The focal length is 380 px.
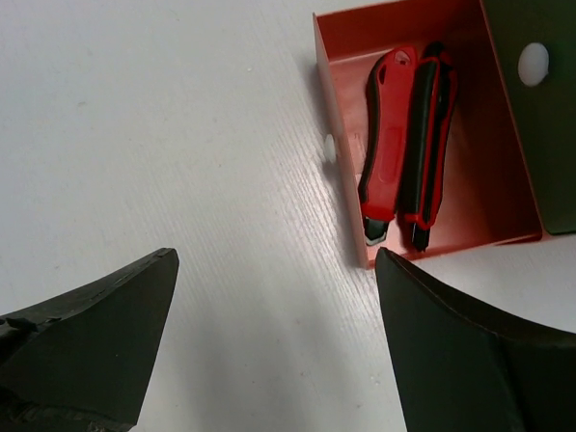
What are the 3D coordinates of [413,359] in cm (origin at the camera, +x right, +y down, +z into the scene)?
(3.6, 4.1, 10.6)

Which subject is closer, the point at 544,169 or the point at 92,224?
the point at 544,169

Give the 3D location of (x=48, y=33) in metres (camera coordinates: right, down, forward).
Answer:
(-0.221, -0.169, 0.347)

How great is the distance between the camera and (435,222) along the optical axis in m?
0.299

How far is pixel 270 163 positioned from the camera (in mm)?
316

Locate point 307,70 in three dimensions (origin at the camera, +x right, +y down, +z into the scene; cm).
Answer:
(1.7, -12.6, 32.6)

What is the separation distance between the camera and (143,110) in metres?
0.330

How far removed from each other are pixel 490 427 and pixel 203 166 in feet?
0.935

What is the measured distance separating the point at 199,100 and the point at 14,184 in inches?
6.90

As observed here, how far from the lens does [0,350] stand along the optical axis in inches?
2.41

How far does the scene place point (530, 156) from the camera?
0.222 m

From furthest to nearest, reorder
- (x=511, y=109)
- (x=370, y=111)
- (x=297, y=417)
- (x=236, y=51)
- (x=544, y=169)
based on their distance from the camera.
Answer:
(x=236, y=51)
(x=370, y=111)
(x=297, y=417)
(x=511, y=109)
(x=544, y=169)

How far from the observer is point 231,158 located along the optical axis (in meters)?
0.319

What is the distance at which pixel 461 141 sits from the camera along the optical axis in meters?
0.306

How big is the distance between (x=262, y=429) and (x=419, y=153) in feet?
0.784

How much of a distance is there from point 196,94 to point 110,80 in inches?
3.16

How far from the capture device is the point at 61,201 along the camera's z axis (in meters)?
0.322

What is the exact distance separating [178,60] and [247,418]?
30.5cm

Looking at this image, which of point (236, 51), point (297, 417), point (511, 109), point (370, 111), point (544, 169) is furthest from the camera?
point (236, 51)

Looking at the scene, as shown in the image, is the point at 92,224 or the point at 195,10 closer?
the point at 92,224

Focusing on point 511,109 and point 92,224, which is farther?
point 92,224

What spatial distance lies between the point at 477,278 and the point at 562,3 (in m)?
0.190

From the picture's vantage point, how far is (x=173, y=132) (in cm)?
32.5
